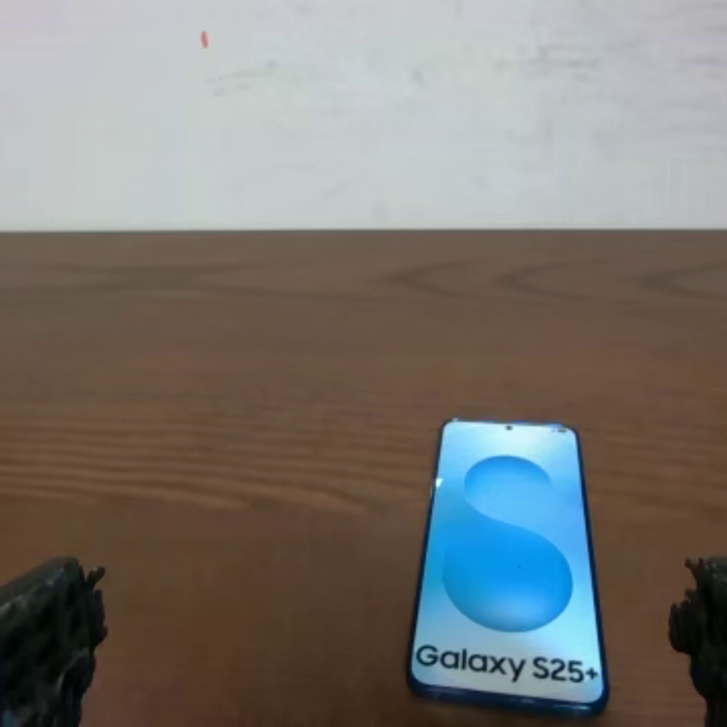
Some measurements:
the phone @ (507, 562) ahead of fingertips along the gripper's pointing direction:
14.8 centimetres
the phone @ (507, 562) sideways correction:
Right 5.4 centimetres
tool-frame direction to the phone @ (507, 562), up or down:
Down
